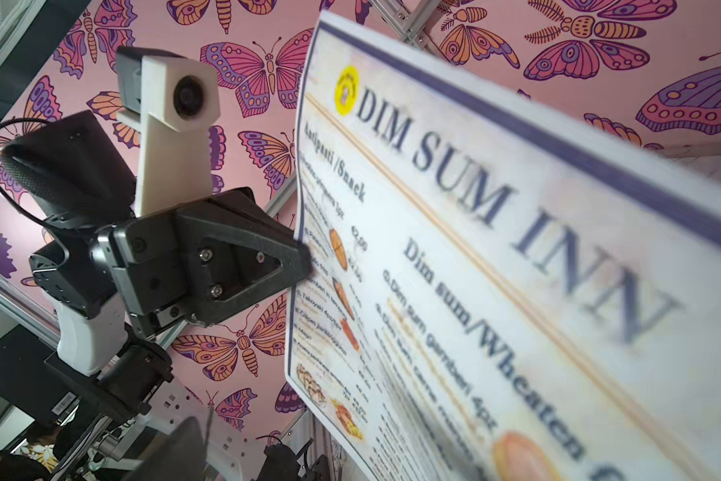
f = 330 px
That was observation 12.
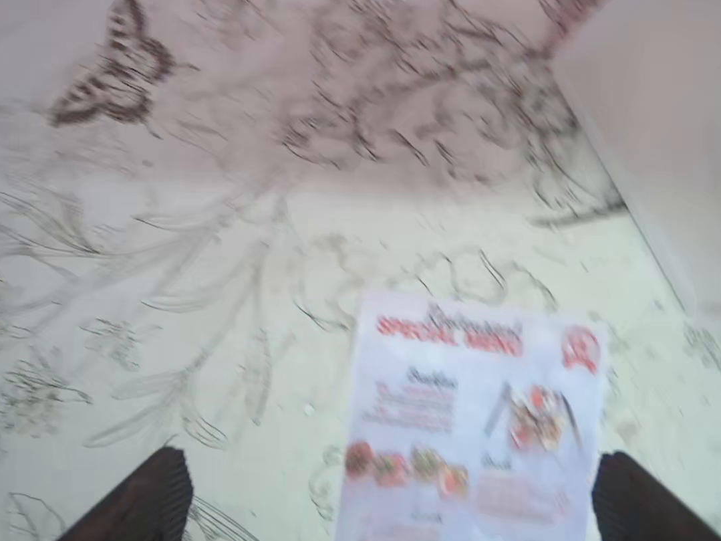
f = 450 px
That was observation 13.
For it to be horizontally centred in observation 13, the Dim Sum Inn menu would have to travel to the left.
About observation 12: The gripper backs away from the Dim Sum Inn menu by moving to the left.
